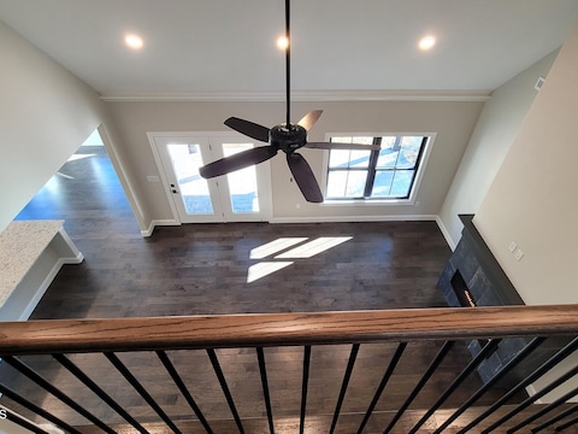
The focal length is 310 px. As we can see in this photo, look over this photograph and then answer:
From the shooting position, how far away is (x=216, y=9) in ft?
8.33

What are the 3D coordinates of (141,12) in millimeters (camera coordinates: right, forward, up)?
(-1199, 2575, 1669)

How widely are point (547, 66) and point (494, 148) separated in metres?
1.14

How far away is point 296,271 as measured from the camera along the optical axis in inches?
185

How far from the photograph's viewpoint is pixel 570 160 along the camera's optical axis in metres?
2.43

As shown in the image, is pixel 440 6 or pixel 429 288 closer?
pixel 440 6

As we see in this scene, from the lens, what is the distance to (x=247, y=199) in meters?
5.55

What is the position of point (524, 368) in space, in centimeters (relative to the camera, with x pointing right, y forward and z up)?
(239, 304, -153)

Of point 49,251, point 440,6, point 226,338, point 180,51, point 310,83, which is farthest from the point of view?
point 49,251

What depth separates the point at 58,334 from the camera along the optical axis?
2.45 ft

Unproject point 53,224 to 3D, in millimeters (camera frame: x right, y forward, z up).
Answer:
(-3157, 4282, -107)

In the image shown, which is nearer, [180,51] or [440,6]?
[440,6]

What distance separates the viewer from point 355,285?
450 centimetres

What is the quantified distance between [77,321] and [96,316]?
163 inches

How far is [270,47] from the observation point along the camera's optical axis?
3082 millimetres

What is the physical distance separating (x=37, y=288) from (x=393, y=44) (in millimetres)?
5328

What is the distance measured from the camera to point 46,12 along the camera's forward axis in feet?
8.46

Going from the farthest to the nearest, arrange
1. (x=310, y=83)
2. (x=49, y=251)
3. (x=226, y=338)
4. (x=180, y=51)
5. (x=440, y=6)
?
1. (x=49, y=251)
2. (x=310, y=83)
3. (x=180, y=51)
4. (x=440, y=6)
5. (x=226, y=338)

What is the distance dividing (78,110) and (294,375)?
3.90 meters

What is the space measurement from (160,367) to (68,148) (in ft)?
8.61

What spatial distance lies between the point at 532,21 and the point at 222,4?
8.84 feet

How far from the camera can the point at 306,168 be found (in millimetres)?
2009

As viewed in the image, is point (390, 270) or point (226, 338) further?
point (390, 270)
